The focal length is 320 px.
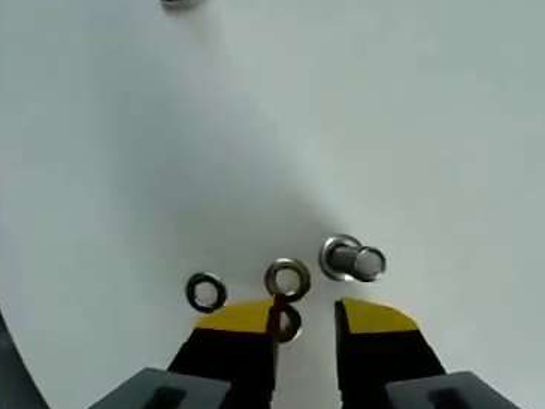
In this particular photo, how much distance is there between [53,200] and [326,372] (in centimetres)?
17.0

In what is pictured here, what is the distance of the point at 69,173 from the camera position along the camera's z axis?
0.154m

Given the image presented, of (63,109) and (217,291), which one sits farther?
(63,109)

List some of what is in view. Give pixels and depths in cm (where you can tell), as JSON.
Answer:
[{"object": "short stud", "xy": [350, 258]}, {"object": "white desk", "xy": [438, 44], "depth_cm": 14.4}]

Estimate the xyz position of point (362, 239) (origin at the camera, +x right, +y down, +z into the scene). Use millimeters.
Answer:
(39, 16, 135)

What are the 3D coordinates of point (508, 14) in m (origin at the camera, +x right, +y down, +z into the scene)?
(0.164, -0.126, 0.143)

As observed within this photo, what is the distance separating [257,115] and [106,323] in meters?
0.133

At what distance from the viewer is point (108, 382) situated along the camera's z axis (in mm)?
136

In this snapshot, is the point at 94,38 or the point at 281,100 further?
the point at 94,38

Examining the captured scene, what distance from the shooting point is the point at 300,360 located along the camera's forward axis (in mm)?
130

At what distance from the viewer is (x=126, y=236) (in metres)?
0.145

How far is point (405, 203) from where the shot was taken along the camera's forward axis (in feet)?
0.443

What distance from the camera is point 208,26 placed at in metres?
0.159

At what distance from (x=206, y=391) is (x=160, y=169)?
114 mm

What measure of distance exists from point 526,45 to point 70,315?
326 millimetres

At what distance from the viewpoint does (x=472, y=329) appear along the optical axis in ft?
0.404

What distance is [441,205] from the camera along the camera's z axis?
133 millimetres
